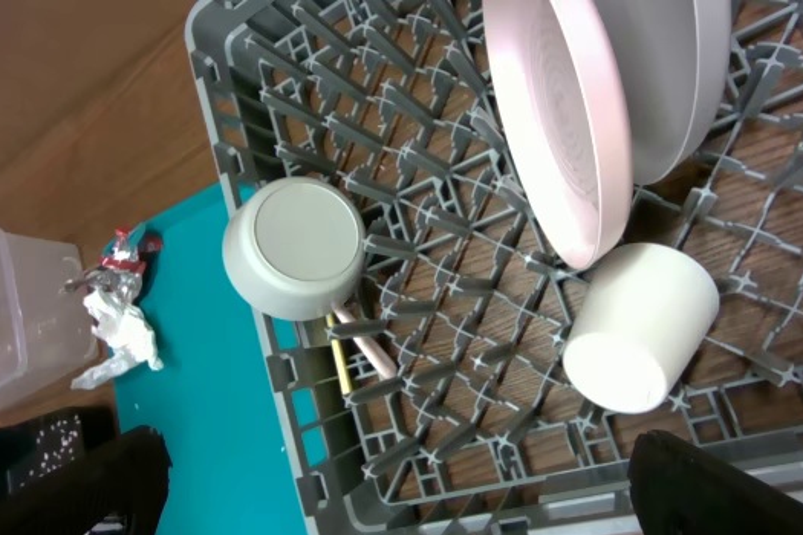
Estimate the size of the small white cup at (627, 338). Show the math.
Real span ~ 10.2 cm
Edges: (591, 401), (679, 252)
Apparent span = sqrt((679 - 591)**2 + (401 - 252)**2) = 173 px
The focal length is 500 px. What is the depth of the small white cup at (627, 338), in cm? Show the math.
Distance from the camera = focal length * real span / apparent span = 500 * 10.2 / 173 = 29.5 cm
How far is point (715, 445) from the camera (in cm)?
32.9
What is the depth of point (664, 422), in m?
0.348
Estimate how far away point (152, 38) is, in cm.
62.0
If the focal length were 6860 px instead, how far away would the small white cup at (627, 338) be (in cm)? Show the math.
Distance from the camera = focal length * real span / apparent span = 6860 * 10.2 / 173 = 404.5 cm
